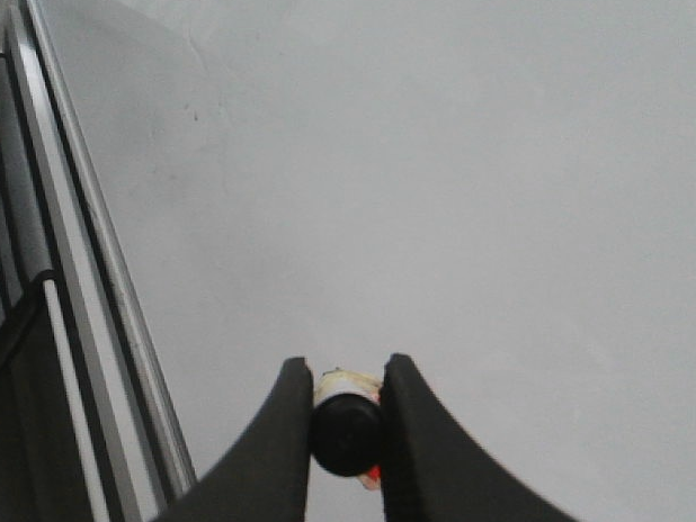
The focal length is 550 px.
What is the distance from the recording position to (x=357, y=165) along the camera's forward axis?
0.983 feet

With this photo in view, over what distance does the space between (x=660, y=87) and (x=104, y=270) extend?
419mm

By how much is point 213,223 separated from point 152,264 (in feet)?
0.24

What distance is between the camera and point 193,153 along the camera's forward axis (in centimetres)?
40.0

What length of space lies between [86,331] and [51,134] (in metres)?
0.25

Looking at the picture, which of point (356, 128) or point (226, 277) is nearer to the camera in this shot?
point (356, 128)

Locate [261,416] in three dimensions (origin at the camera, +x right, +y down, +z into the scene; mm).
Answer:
(-14, 25, 89)

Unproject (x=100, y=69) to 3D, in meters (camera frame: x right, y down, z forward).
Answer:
(-0.234, -0.182, 0.522)

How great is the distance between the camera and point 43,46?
614 millimetres

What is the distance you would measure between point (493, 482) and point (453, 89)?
22.8 cm

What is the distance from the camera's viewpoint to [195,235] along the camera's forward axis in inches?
15.01

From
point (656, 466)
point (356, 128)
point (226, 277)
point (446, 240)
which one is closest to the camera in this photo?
point (656, 466)

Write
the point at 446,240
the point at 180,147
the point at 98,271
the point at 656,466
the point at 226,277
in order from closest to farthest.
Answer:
the point at 656,466, the point at 446,240, the point at 226,277, the point at 180,147, the point at 98,271

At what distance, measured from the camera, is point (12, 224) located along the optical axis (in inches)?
22.68

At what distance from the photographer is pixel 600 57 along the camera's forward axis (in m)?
0.22

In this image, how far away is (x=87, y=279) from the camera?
18.34 inches

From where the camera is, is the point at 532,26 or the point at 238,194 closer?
the point at 532,26

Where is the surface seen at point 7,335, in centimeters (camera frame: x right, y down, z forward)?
(-33.9, 7.4, 55.7)

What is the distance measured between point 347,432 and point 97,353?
0.38 meters

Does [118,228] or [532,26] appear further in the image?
[118,228]

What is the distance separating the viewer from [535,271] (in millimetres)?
229

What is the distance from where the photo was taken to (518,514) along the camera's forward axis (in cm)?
6.3
